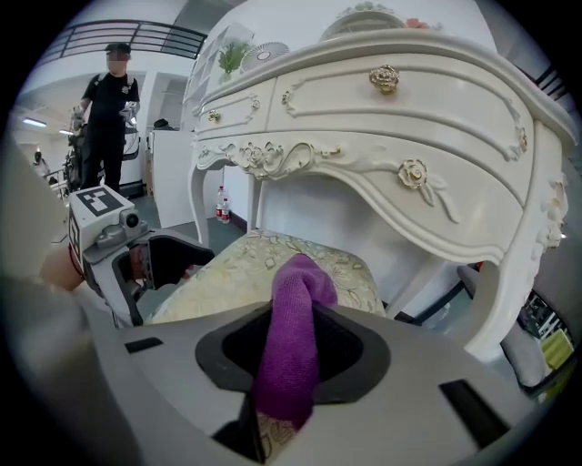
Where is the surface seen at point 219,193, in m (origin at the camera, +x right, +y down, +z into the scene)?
(-0.663, -0.366, 1.137)

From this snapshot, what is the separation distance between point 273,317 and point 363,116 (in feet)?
0.696

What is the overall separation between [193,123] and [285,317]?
2.012 meters

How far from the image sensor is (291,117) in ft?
0.598

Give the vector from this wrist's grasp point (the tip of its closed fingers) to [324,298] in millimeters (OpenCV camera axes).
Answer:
(32, -1, -6)

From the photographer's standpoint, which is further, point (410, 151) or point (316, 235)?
point (316, 235)

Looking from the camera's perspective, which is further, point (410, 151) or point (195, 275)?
point (195, 275)

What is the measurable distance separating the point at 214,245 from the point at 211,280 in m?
0.899

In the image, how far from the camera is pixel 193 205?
0.546 m

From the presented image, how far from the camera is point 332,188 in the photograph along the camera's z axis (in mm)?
594

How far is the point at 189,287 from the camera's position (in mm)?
120

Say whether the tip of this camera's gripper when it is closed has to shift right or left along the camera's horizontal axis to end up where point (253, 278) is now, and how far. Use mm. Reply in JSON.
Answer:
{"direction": "left", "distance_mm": 38}

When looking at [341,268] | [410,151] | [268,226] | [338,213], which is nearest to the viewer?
[410,151]

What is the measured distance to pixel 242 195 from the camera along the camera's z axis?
3.384 ft

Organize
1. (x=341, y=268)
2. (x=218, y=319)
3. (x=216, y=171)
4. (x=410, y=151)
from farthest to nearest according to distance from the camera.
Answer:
(x=216, y=171) → (x=341, y=268) → (x=410, y=151) → (x=218, y=319)

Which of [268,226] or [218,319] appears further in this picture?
[268,226]

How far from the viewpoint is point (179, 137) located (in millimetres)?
739

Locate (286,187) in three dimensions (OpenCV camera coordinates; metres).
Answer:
(-0.031, -0.263, 0.749)

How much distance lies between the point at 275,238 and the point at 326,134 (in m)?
0.183

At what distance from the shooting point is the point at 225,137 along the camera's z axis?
292 millimetres

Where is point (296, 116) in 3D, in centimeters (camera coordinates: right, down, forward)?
(0.6, -18.3, 17.7)

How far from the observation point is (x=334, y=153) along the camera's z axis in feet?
0.494

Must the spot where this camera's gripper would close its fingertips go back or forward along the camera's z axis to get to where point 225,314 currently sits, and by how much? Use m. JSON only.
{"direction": "back", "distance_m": 0.037}

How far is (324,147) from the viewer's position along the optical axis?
0.158 meters

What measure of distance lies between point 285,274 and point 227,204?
1.256 m

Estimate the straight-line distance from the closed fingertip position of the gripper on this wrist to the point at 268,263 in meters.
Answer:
0.078

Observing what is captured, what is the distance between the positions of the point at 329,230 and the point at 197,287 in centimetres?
61.0
